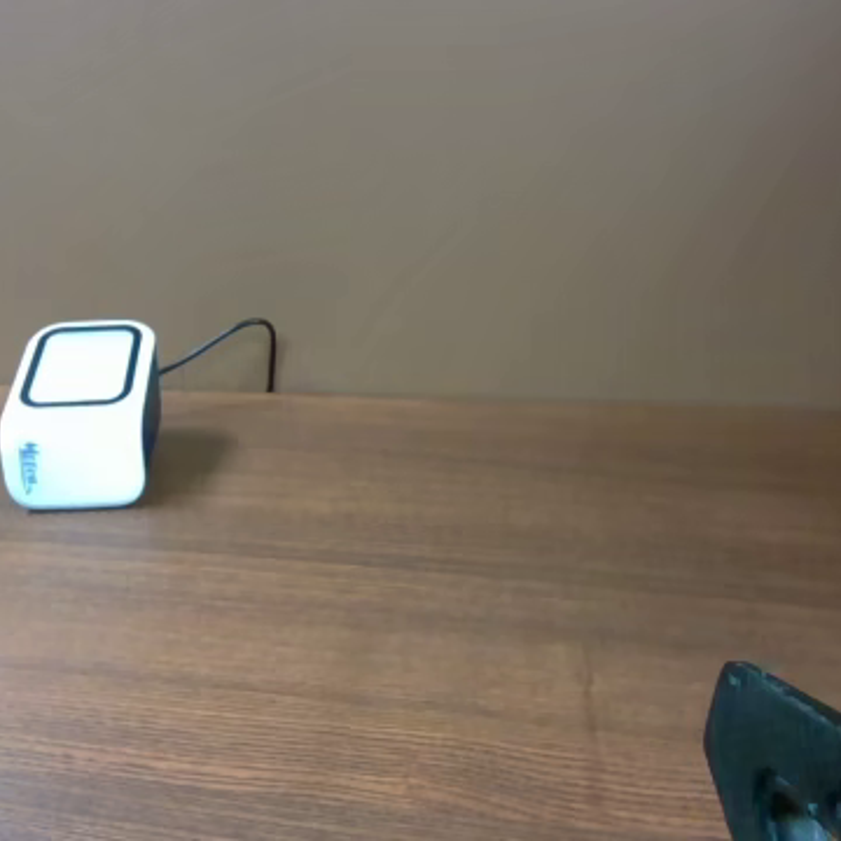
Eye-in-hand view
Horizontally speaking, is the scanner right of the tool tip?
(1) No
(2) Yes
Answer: (1) No
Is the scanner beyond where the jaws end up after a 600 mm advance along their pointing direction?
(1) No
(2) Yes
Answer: (1) No
